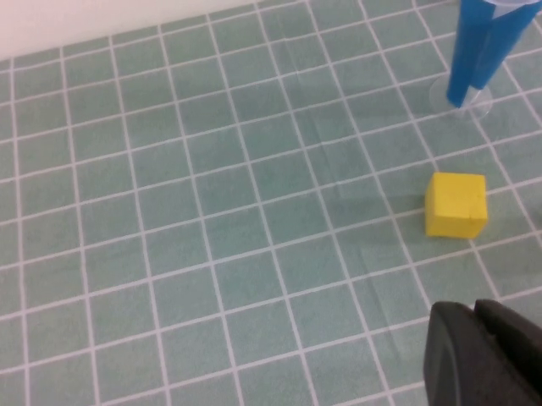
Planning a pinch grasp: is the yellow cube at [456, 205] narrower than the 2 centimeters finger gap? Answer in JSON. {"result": false}
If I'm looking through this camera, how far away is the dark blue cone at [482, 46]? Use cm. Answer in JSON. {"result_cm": 37.4}
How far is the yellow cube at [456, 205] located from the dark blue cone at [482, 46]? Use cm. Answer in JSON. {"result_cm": 11.6}
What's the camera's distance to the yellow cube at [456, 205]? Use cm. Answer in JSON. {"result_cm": 37.5}
